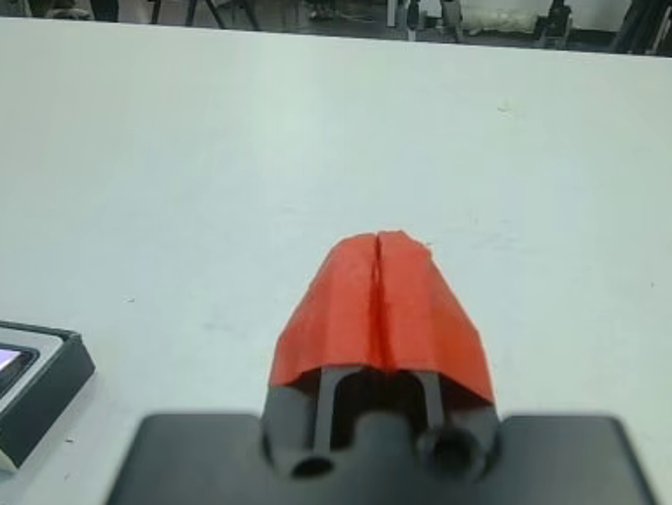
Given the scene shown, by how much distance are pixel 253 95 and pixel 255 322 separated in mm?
304

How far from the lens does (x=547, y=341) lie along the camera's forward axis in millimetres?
218

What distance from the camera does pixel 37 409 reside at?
0.603ft

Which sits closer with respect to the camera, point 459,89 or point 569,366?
point 569,366

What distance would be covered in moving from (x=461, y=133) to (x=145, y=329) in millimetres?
281

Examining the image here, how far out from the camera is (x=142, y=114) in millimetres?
447

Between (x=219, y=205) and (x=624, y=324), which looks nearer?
(x=624, y=324)

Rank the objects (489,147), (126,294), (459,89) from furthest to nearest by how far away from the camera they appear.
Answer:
(459,89) > (489,147) > (126,294)

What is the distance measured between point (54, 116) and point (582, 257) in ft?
1.351

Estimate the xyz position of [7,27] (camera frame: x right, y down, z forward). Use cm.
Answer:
(-41.0, -28.0, 70.4)

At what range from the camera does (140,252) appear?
0.283m

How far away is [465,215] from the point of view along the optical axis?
30.5 centimetres

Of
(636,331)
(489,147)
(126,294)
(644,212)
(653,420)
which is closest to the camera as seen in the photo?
(653,420)

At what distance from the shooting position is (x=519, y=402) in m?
0.191

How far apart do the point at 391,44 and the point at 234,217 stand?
40.9 cm

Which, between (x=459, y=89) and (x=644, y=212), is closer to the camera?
(x=644, y=212)

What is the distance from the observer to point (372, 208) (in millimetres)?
313

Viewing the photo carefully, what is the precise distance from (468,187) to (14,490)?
276 millimetres

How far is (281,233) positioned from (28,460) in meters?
0.159

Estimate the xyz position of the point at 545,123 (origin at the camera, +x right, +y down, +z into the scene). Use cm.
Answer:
(17.1, -10.5, 42.3)

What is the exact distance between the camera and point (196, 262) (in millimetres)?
273

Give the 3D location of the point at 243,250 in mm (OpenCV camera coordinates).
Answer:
(-49, -1, 282)

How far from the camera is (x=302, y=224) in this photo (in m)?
0.302
